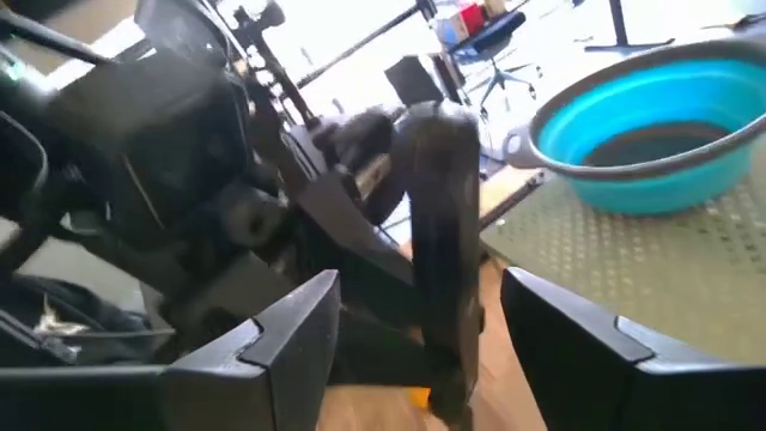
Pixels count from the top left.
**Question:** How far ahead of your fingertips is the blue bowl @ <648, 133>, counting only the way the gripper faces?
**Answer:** Approx. 31.5 centimeters

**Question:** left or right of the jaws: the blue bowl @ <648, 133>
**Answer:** Right

